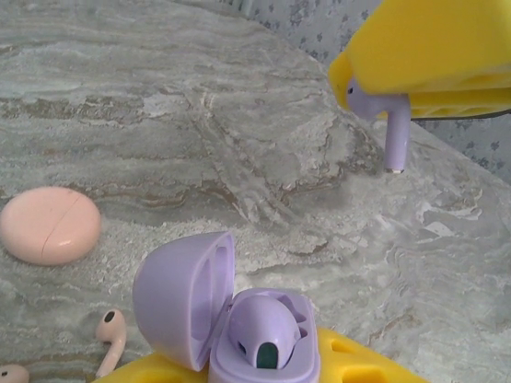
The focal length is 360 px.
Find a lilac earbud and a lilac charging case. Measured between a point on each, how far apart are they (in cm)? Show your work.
Lilac earbud: at (263, 330), depth: about 6.1 cm
Lilac charging case: at (186, 304), depth: about 5.8 cm
Offset across the image: about 1.4 cm
Depth offset = 6.1 - 5.8 = 0.3 cm
Total distance = sqrt(offset across the image^2 + depth offset^2) = sqrt(1.4^2 + 0.3^2) = 1.4 cm
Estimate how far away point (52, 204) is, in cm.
19.4
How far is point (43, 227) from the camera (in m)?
0.183
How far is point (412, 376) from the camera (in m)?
0.067
